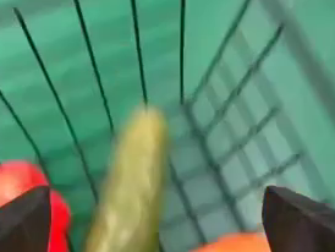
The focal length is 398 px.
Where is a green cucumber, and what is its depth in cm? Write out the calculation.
Pixel: (122, 214)
Edge pixels: (92, 224), (156, 244)
Apparent size = √((156 - 92)² + (244 - 224)²) = 67 px
Real size ≈ 3.9 cm
Depth = focal length × real size / apparent size = 398 × 3.9 / 67 = 23.2 cm
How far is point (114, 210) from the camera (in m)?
0.232
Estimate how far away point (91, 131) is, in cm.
29.5
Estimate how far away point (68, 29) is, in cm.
32.2
